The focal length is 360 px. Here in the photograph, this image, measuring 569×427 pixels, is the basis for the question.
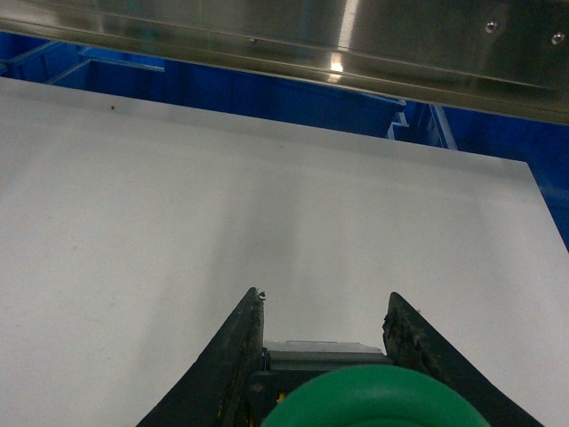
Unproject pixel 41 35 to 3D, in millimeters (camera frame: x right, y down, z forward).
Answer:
(-241, -178, 343)

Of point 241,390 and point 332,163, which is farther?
point 332,163

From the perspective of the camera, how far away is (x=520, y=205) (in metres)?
0.39

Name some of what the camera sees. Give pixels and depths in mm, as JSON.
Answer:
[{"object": "green button", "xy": [379, 400], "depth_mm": 59}]

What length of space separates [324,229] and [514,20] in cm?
23.1

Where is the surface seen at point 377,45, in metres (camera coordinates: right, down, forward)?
(0.076, -0.153, 0.312)

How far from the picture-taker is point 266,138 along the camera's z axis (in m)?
0.41

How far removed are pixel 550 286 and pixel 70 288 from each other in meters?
0.41

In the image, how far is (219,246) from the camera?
30.6cm

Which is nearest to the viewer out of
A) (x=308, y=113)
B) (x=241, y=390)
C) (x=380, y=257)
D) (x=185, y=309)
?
(x=241, y=390)

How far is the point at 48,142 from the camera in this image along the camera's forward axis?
0.36 meters

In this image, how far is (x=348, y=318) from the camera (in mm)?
278

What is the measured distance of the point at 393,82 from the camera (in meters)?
0.33

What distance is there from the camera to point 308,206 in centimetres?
34.8

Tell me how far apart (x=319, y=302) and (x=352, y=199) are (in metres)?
0.12

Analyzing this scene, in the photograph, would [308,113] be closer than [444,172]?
No

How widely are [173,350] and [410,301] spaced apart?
0.617ft

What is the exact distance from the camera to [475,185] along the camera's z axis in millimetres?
398
